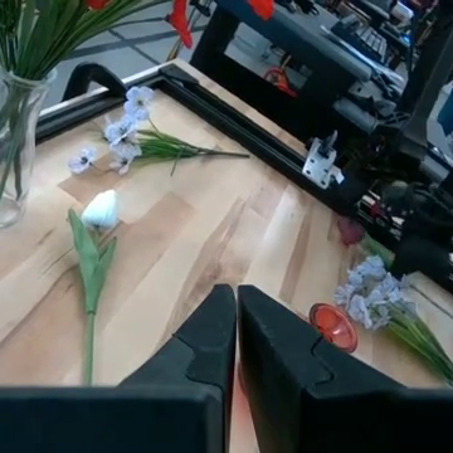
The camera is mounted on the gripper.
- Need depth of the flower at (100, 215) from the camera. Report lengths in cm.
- The camera is 38.2cm from the flower at (100, 215).
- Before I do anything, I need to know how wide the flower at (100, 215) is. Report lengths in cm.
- It measures about 3.0cm.
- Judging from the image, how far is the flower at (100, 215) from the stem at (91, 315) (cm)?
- They're about 9.8cm apart.
